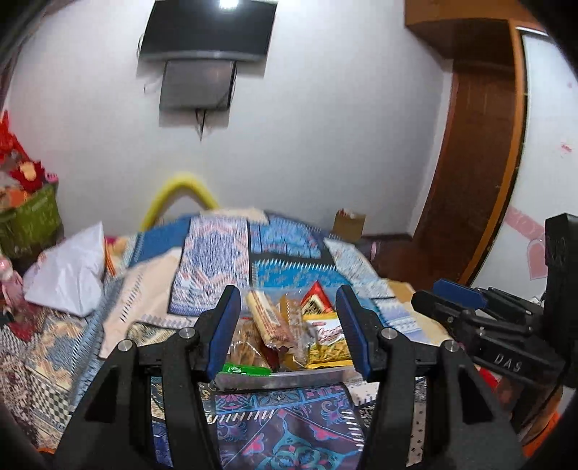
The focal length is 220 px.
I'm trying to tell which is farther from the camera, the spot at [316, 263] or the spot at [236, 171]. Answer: The spot at [236, 171]
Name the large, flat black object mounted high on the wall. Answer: A screen
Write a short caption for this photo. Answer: Gripper over a tray of packets
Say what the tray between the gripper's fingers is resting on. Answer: A colourful patchwork cloth
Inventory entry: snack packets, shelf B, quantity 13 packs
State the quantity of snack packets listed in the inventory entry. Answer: The entry lists 13 packs of snack packets.
